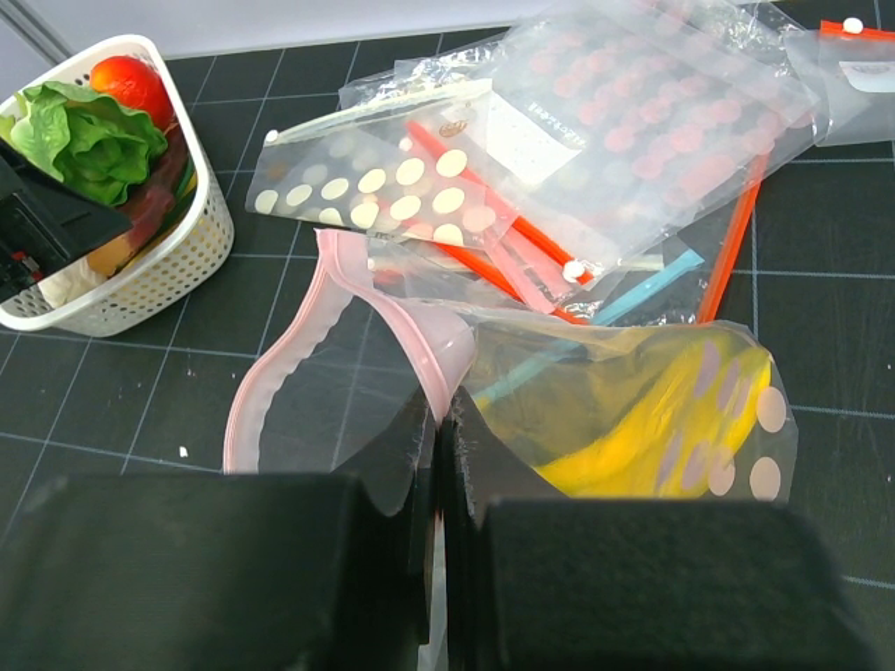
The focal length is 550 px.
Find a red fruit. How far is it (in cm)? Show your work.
Position in the image: (122, 77)
Endpoints: (98, 63), (172, 108)
Size in pixels = √((172 − 98)² + (108 − 63)²) = 87 px
Physical size ≈ 8.4 cm
Distance from the camera = focal length × physical size ÷ size in pixels = 550 × 8.4 ÷ 87 = 53.1 cm
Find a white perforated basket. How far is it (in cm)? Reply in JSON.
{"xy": [193, 250], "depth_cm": 50.6}
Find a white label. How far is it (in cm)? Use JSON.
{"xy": [869, 76], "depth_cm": 43.6}
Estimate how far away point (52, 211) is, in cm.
35.7
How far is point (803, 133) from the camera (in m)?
0.440
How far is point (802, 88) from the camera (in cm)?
44.9
